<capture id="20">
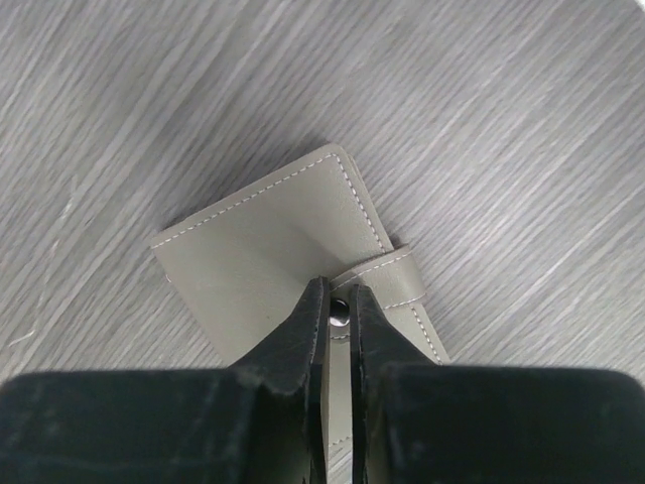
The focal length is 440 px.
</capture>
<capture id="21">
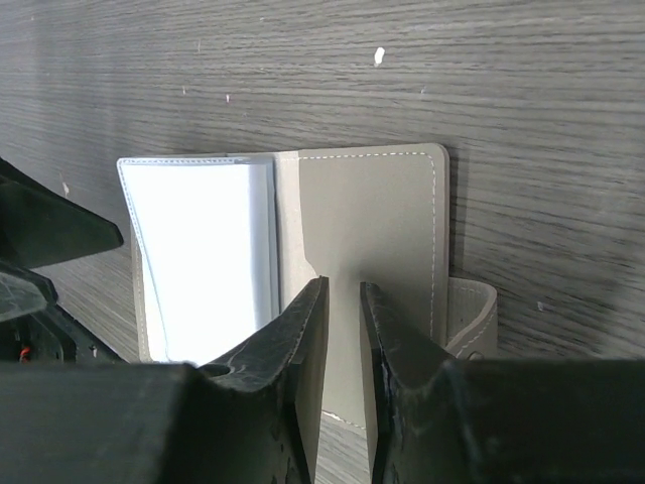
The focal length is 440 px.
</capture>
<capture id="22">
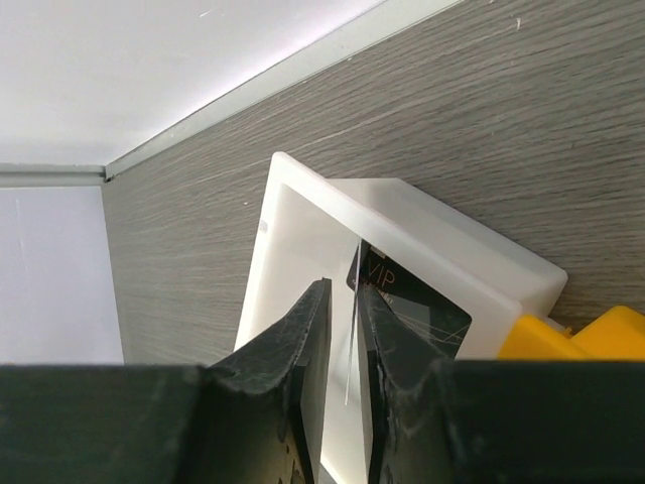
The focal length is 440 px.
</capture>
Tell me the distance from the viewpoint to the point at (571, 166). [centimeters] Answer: 16.9
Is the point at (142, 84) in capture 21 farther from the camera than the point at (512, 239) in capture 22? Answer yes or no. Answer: yes
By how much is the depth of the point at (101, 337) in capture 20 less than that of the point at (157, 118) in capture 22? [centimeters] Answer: 25.7
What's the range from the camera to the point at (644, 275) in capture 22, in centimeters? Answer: 15.3
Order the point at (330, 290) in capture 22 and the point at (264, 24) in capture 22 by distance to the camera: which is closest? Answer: point at (330, 290) in capture 22
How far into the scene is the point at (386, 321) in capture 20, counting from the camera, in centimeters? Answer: 10.4
